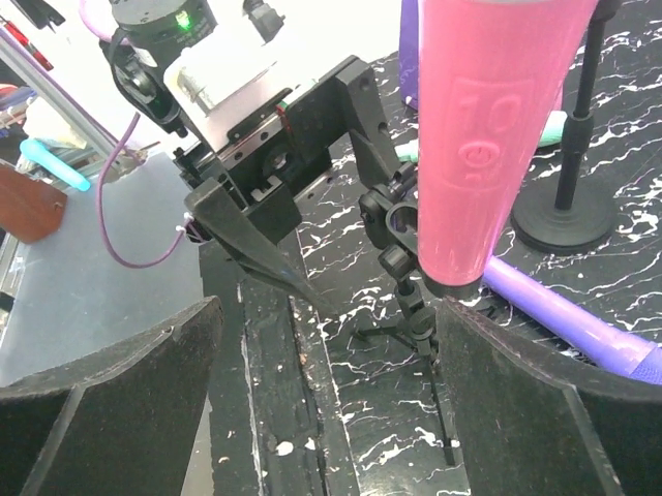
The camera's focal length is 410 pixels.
Estimate depth: point (336, 91).
9.9 inches.
which one is more distant point (168, 397) or point (230, 296)
Point (230, 296).
In terms of depth, which comes first from the camera: point (234, 154) or point (450, 136)?
Point (450, 136).
